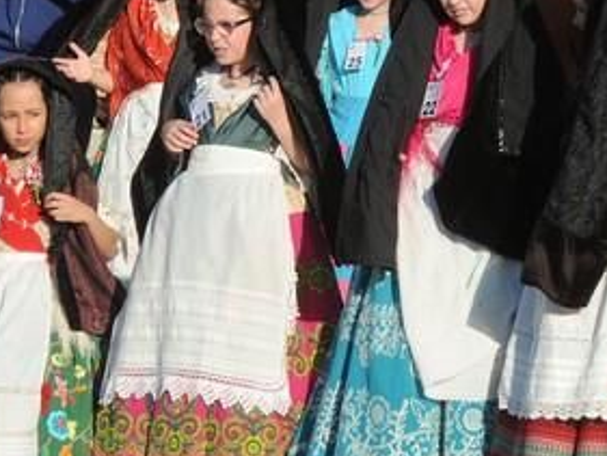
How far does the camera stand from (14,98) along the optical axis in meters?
11.5

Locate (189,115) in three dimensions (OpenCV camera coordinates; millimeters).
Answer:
(-332, -326, 11527)

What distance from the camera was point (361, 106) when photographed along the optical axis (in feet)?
40.3

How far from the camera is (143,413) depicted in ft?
36.9

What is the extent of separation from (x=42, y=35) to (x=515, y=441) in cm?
280

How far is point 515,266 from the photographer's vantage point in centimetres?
1096

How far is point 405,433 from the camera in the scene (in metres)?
10.8

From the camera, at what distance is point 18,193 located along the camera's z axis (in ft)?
37.7

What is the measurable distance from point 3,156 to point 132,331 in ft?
2.39

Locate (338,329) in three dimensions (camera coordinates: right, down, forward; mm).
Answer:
(97, 284, 11141)

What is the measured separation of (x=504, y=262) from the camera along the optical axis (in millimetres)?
10970

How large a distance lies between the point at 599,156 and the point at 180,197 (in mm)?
1437

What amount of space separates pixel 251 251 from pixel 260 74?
56 cm

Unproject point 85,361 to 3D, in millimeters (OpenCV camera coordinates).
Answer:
(-626, 385, 11430)

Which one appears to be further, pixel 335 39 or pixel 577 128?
pixel 335 39

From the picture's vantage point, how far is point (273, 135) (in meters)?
11.4

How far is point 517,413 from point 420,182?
2.81ft

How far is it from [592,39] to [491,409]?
1.04 meters

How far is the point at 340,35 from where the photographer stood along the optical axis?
41.0 ft
